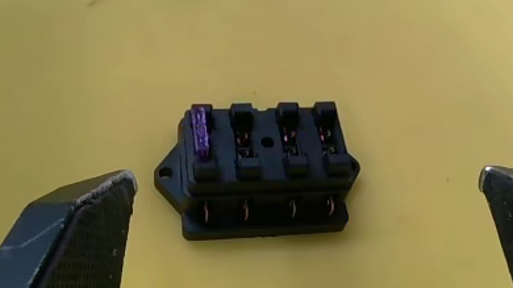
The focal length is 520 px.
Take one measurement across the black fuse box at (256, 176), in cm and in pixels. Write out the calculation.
True span ≈ 5.0 cm
Edge pixels: (254, 109), (258, 236)
Span in pixels = √((258 − 254)² + (236 − 109)²) = 127 px
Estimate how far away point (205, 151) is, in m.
0.187
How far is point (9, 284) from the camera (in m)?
0.062
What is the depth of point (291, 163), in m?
0.188
